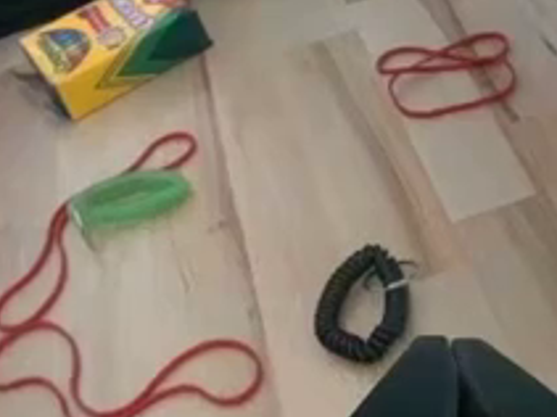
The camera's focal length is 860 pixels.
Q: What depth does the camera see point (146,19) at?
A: Roughly 52.8 cm.
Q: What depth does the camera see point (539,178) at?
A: Roughly 38.3 cm.
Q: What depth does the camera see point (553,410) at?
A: Roughly 7.9 cm.
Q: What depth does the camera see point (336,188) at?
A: Roughly 41.8 cm.
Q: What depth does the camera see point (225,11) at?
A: Roughly 56.5 cm.
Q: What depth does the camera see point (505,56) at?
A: Roughly 45.3 cm.
